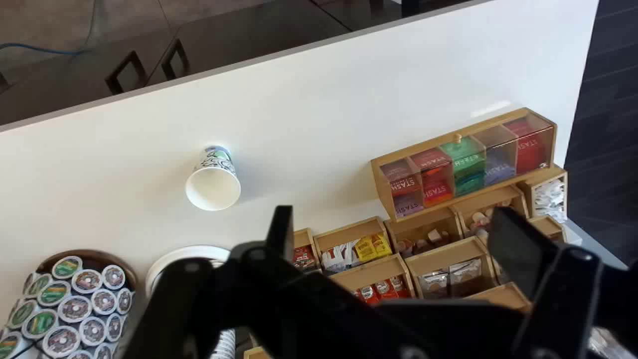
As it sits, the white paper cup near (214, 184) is 11.6 cm tall.
